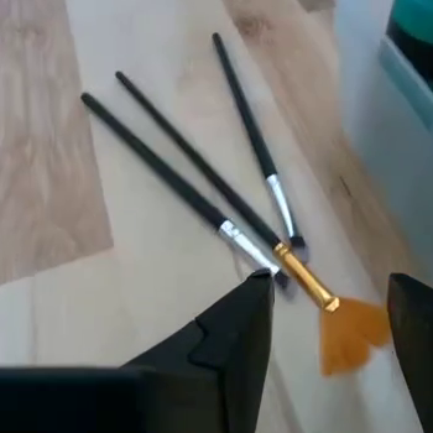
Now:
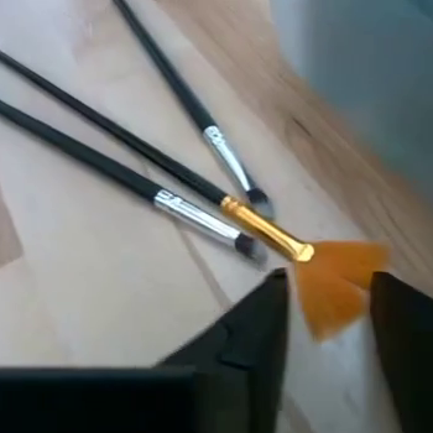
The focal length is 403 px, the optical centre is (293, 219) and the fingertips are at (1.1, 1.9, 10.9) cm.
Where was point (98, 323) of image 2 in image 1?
[162, 316]
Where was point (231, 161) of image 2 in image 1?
[283, 208]
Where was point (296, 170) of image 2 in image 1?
[334, 226]
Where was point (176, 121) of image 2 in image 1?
[246, 162]
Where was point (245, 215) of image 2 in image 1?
[291, 261]
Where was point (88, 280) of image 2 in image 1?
[159, 280]
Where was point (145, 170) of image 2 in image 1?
[215, 199]
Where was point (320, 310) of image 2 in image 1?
[334, 351]
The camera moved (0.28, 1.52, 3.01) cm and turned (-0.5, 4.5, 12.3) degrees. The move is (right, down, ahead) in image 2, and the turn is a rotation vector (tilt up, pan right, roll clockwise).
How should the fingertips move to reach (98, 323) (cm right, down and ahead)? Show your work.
Same point in image 1: (162, 316)
Lens distortion: small
With the camera's turn undone = (162, 316) rotated by (0.5, -4.5, -12.3) degrees = (151, 345)
Disparity in x = 151 - 98 = 53 px
Pixels from centre = 151 - 293 = -142 px
Depth = (focal length · move right - pixels from centre · move ahead) / disparity = (403 · 0.28 - (-142) · 3.01) / 53 = (112.84 - (-427.42)) / 53 = 540.26 / 53 = 10.2 cm
Right of the camera = (x - centre x) · depth / focal length = (98 - 293) · 10.2 / 403 = -4.9 cm
Down from the camera = (y - centre y) · depth / focal length = (323 - 219) · 10.2 / 403 = 2.6 cm
Offset = (right, down, depth) - fingertips = (-4.9, 2.6, 10.2) - (1.1, 1.9, 10.9) = (-6.0, 0.7, -0.7) cm
Between the fingers? no
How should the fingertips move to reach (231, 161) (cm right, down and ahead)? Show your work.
Same point in image 1: (283, 208)
Lens distortion: small
With the camera's turn undone = (283, 208) rotated by (0.5, -4.5, -12.3) degrees = (249, 210)
Disparity in y = 210 - 161 = 49 px
Pixels from centre = 210 - 219 = -9 px
Depth = (focal length · move down - pixels from centre · move ahead) / disparity = (403 · 1.52 - (-9) · 3.01) / 49 = (612.56 - (-27.09)) / 49 = 639.65 / 49 = 13.1 cm
Right of the camera = (x - centre x) · depth / focal length = (231 - 293) · 13.1 / 403 = -2.0 cm
Down from the camera = (y - centre y) · depth / focal length = (161 - 219) · 13.1 / 403 = -1.9 cm
Offset = (right, down, depth) - fingertips = (-2.0, -1.9, 13.1) - (1.1, 1.9, 10.9) = (-3.1, -3.8, 2.2) cm
Between the fingers? no
